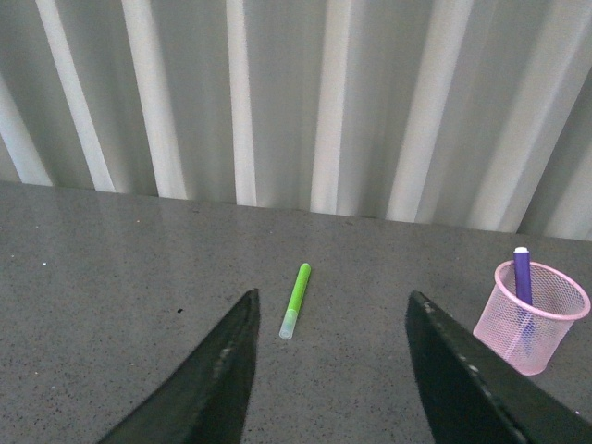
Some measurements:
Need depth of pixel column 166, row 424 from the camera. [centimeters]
5.7
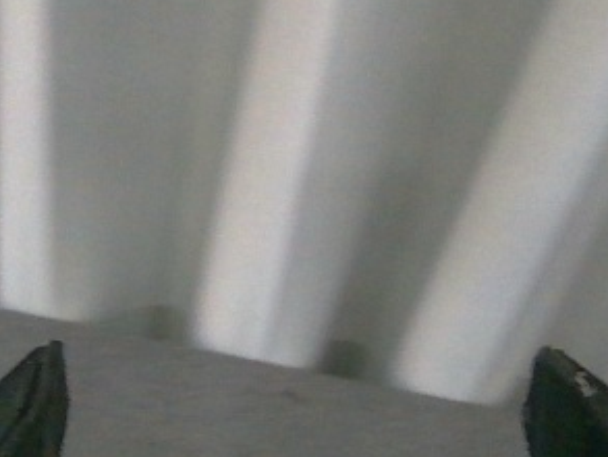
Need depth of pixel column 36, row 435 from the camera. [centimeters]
8.4
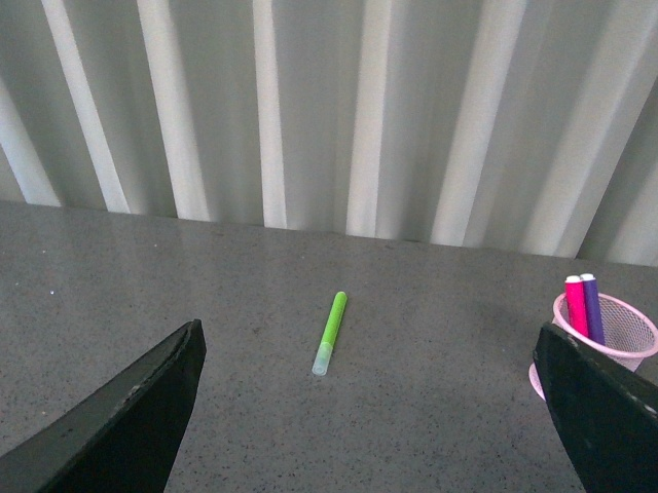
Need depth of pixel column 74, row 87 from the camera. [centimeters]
60.7
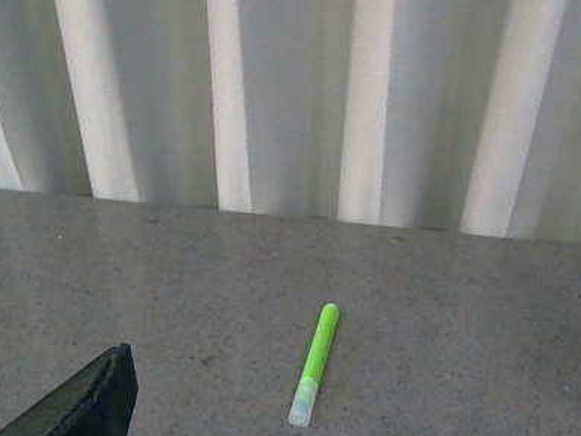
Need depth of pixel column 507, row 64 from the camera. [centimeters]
58.2
